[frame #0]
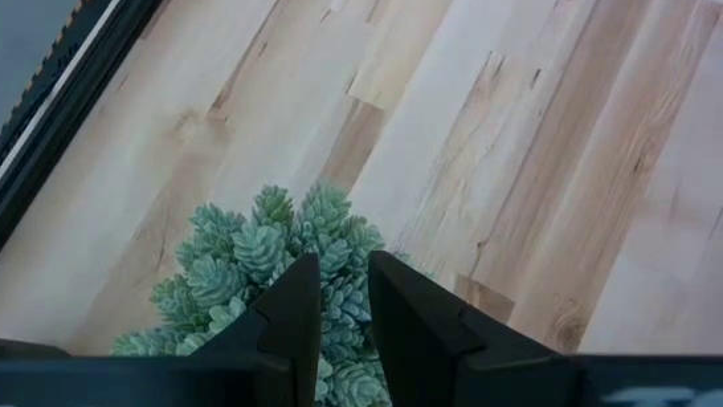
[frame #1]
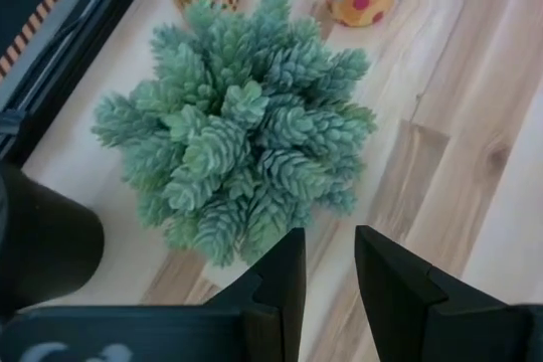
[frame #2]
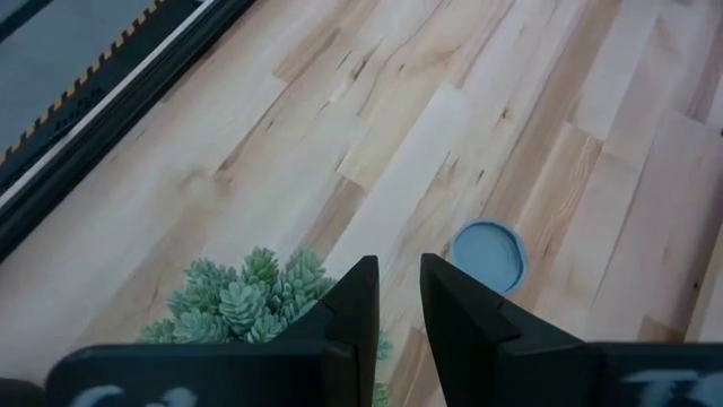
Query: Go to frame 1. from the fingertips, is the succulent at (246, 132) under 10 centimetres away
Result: Yes.
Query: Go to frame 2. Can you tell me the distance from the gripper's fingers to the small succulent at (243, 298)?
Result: 9.8 centimetres.
